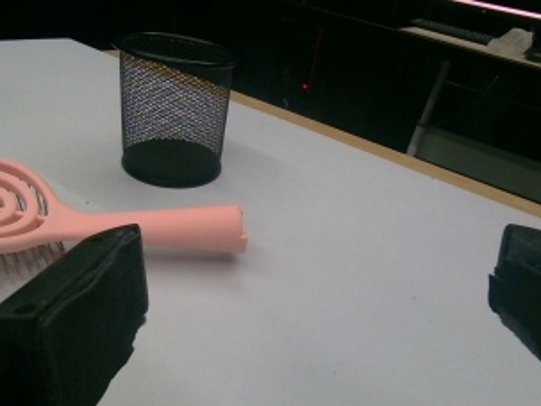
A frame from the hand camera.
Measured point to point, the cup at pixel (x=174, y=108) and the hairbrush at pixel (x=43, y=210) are 11 centimetres apart.
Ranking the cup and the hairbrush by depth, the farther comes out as the cup.
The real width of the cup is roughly 8 centimetres.
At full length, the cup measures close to 13 centimetres.
